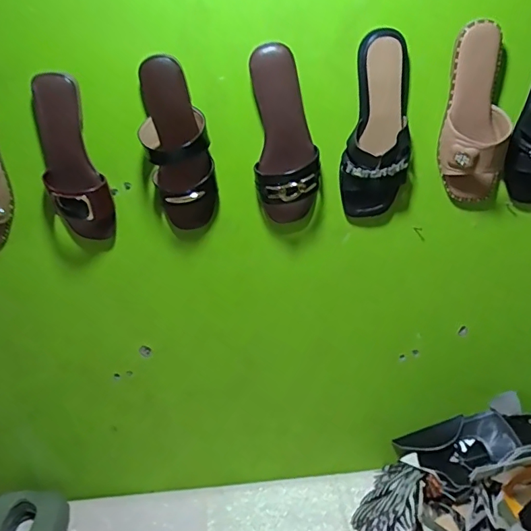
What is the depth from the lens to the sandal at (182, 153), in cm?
66.9
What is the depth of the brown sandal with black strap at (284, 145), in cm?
68.2
